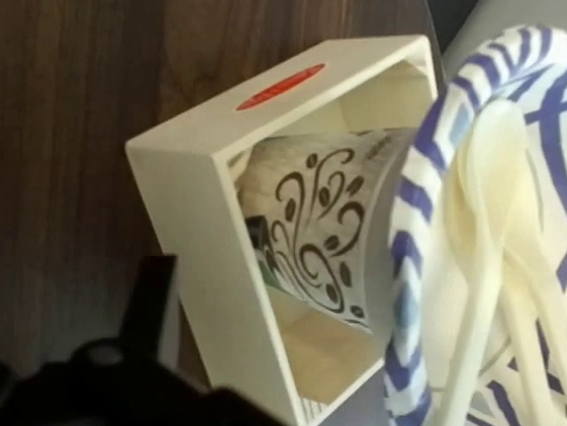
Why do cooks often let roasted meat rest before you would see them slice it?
Resting helps the meat hold on to its juices when it's cut.
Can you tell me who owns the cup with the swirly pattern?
No, I can't tell its owner.
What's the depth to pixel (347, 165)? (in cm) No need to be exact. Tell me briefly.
Seen from the camera, pixel (347, 165) lies at a depth of 27 cm.
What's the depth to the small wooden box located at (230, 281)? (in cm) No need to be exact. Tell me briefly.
The small wooden box located at (230, 281) appears at a camera distance of 30 cm.
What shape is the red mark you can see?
The red mark is an oval.
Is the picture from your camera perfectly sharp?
No, it looks somewhat soft and blurry.
